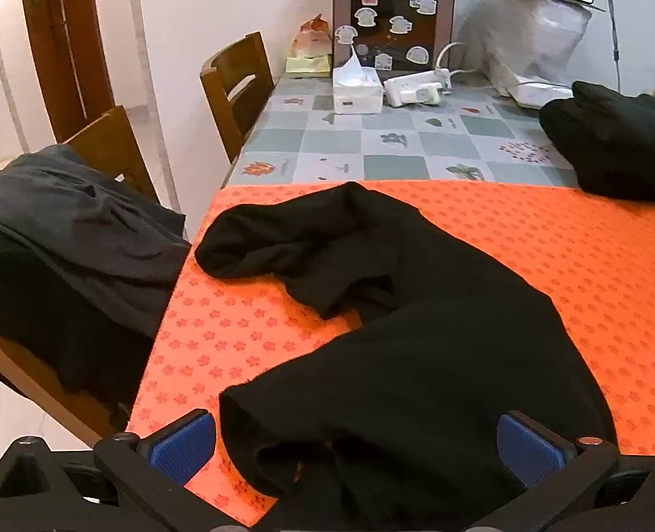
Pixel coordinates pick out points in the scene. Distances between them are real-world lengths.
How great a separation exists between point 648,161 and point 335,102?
0.577m

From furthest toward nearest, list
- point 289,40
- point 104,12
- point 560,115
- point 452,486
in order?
point 104,12
point 289,40
point 560,115
point 452,486

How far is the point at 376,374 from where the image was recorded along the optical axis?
289 millimetres

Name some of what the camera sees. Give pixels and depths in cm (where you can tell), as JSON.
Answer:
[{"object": "black garment", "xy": [423, 339]}, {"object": "tissue box", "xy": [357, 93], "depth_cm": 79.4}, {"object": "orange mat", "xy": [626, 264], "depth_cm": 45.4}]

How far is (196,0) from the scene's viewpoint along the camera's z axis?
1025mm

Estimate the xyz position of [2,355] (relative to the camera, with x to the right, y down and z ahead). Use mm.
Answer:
(-366, 89, 372)

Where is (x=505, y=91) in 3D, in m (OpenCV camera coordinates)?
(0.418, -0.429, 0.917)

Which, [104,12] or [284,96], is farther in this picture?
[104,12]

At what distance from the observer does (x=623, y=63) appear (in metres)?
1.050

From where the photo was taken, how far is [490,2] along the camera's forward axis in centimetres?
92.7

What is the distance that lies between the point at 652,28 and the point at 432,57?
85.6 centimetres

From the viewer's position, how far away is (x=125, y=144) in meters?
0.632

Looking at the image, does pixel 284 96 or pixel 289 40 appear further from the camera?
pixel 289 40

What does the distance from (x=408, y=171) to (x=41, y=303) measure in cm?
52.9

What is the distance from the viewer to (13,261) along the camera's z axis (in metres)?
0.381

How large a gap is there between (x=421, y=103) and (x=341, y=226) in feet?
1.845

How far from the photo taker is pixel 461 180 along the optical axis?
59.8 centimetres

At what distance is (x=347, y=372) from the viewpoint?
293mm
